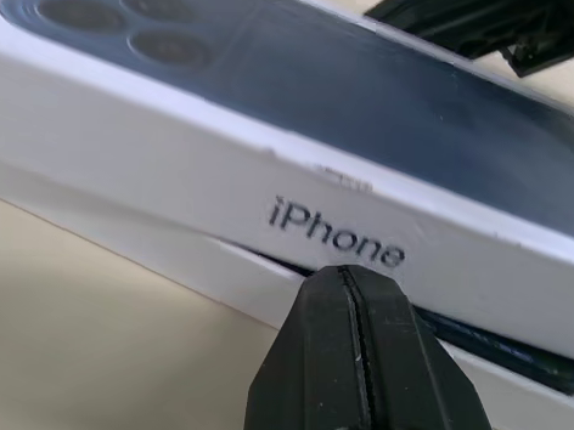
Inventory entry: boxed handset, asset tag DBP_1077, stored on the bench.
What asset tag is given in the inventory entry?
DBP_1077
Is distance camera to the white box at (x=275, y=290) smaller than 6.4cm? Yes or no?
no
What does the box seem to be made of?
It seems to be made of stiff cardboard.
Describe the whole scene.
A white iPhone box with a dark picture on its top lies at an angle on a beige surface, with its lid partly lifted so a dark gap shows. A black gripper finger reaches in from the bottom edge, and another black part shows at the top right.
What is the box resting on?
The box is resting on a plain beige surface.
